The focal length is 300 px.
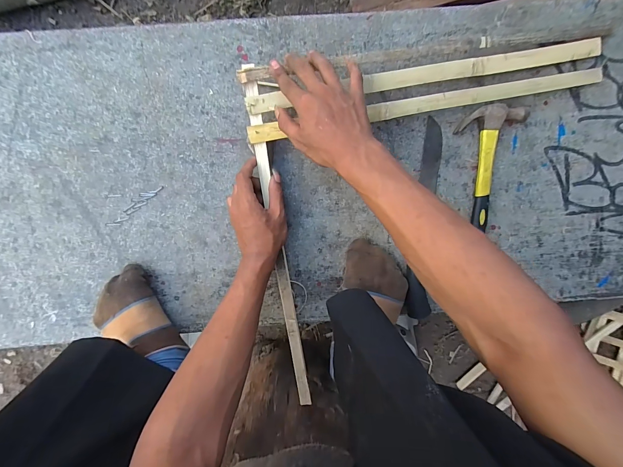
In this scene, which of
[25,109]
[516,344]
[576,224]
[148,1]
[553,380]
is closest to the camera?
[553,380]

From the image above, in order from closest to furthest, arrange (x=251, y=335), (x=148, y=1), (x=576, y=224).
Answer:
(x=251, y=335)
(x=576, y=224)
(x=148, y=1)

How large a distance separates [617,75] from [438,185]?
295 mm

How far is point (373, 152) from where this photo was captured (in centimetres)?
32.3

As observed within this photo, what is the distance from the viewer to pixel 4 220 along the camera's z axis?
445 mm

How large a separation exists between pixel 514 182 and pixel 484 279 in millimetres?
301

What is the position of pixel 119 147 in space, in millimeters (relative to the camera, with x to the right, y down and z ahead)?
(-277, -124, 437)

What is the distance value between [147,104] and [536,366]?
20.51 inches

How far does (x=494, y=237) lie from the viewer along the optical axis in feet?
1.549

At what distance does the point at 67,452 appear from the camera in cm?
26.5

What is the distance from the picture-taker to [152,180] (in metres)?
0.446

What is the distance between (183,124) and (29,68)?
213mm

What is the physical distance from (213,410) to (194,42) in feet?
1.500

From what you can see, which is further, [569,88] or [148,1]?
[148,1]

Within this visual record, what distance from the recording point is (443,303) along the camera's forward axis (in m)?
0.274

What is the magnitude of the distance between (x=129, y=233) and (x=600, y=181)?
0.721 m

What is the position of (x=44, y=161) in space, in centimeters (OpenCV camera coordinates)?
(-38.4, -10.4, 43.5)

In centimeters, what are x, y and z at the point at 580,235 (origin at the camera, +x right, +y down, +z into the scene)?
(42.1, 0.3, 47.2)

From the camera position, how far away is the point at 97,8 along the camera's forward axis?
0.645 metres

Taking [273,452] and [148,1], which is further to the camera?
[148,1]

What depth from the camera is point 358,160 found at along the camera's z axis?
323 mm

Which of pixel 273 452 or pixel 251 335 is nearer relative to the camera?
pixel 251 335

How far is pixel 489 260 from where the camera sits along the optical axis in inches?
9.53
